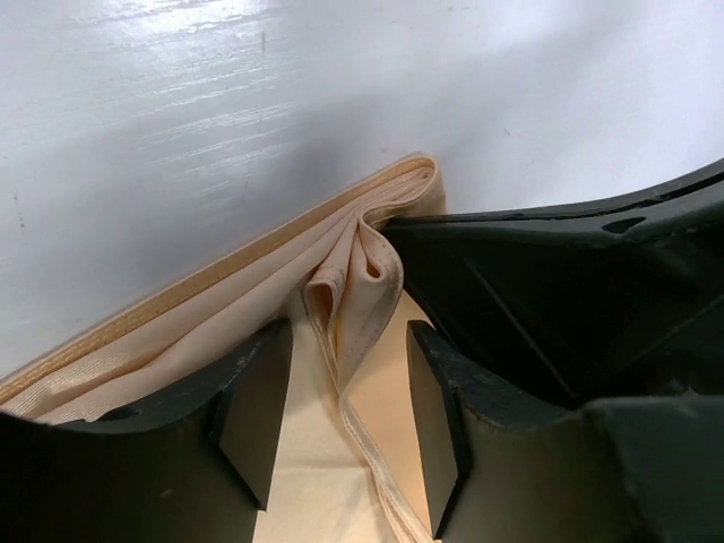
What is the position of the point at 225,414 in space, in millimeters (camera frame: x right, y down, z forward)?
(-25, 25, 80)

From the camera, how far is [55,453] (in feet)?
0.14

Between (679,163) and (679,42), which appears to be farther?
(679,163)

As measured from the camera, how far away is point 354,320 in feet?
0.47

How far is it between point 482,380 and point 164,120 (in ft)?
0.31

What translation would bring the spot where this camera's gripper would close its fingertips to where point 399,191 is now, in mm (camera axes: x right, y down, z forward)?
(18, -46, 5)

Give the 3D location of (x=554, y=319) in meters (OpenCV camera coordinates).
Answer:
(0.050, 0.011, 0.115)

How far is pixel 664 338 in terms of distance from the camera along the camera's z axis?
95 millimetres

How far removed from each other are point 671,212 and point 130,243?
0.13 meters

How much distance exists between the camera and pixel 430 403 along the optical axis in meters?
0.10

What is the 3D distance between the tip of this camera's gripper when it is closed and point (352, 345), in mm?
7

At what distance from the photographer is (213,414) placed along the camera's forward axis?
77 mm

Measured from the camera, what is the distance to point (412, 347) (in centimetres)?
13.2

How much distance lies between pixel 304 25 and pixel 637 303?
10.8 cm

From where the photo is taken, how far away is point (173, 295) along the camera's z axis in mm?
124

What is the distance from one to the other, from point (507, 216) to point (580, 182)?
0.419 feet

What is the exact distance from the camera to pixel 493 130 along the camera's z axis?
17.7cm

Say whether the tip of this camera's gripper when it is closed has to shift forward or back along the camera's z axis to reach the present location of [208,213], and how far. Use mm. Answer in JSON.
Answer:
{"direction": "back", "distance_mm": 27}

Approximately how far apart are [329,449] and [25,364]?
0.11 metres

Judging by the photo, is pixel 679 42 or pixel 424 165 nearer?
pixel 424 165

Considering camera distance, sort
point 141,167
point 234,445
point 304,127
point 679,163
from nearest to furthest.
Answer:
point 234,445
point 141,167
point 304,127
point 679,163

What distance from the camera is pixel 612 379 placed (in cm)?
10.5

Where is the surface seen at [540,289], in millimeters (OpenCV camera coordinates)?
(46, 3, 116)

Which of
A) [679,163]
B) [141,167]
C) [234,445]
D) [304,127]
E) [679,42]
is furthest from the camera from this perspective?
[679,163]

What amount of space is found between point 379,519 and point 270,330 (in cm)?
14.6

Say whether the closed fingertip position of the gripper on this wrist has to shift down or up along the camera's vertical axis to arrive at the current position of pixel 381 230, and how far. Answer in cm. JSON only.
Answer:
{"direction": "up", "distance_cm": 3.3}

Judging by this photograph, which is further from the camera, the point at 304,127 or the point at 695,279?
the point at 304,127
